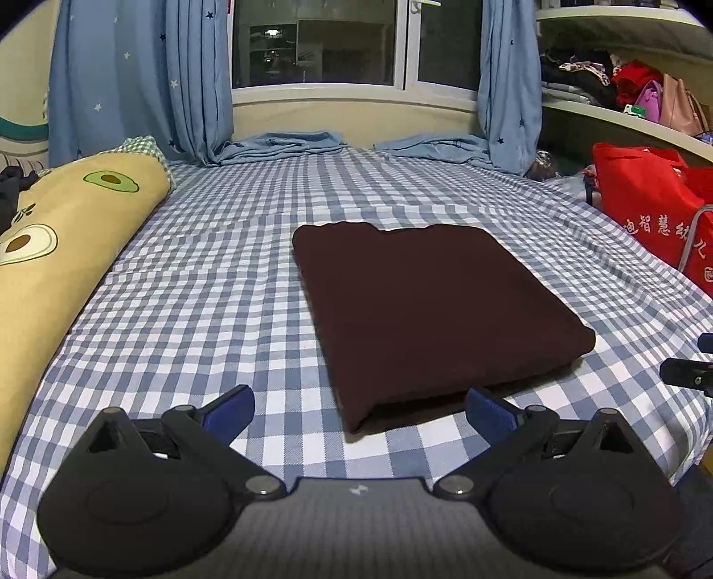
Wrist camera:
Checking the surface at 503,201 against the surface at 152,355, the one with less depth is the surface at 152,355.
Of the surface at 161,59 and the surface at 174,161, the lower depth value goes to the surface at 161,59.
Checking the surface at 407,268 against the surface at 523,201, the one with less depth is the surface at 407,268.
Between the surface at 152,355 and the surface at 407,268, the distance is 30.4 cm.
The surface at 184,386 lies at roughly 26.7 cm from the camera.
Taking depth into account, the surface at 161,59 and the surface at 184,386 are 132.2 cm apart.
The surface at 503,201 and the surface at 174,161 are 124.0 cm apart.
